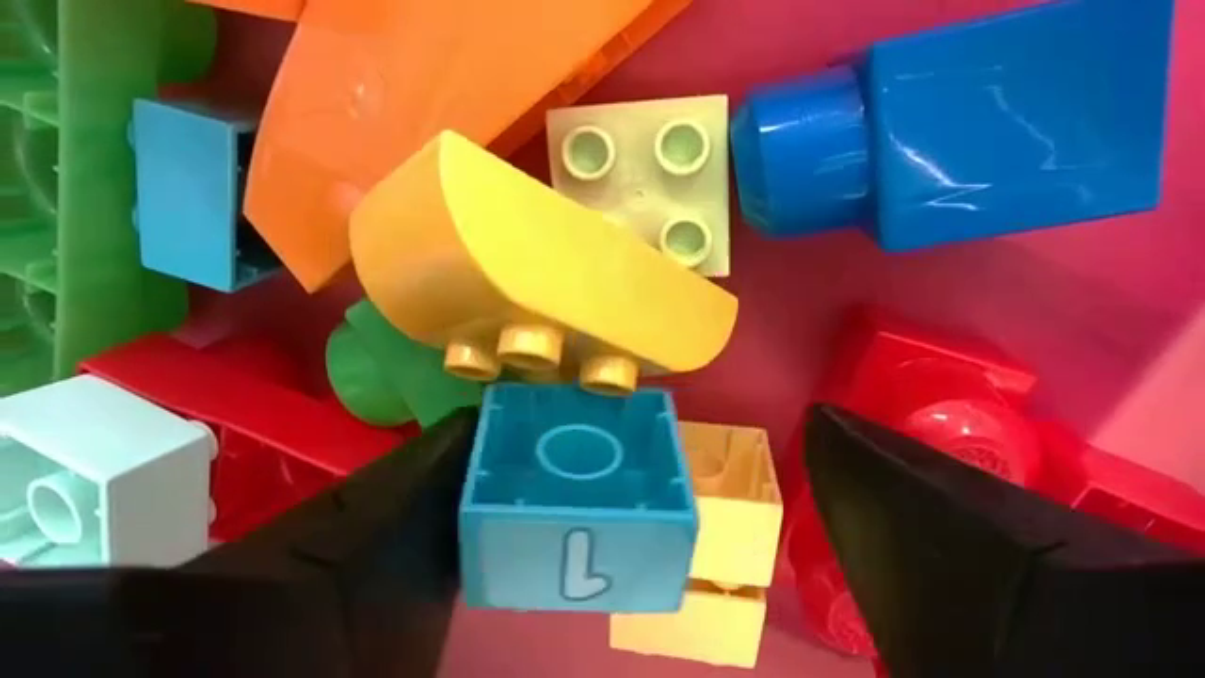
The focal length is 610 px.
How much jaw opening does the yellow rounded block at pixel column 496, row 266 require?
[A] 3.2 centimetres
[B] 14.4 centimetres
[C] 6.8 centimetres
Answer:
A
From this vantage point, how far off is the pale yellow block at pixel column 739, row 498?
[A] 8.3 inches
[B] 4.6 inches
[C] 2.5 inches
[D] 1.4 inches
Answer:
B
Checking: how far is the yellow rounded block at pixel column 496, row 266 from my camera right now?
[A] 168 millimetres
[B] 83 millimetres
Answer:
B
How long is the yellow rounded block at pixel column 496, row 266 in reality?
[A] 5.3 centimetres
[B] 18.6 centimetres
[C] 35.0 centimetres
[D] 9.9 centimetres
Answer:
A
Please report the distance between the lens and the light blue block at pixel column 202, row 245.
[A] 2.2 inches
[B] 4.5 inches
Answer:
B
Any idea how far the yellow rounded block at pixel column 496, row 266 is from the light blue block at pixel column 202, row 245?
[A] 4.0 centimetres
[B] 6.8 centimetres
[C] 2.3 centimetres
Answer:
B
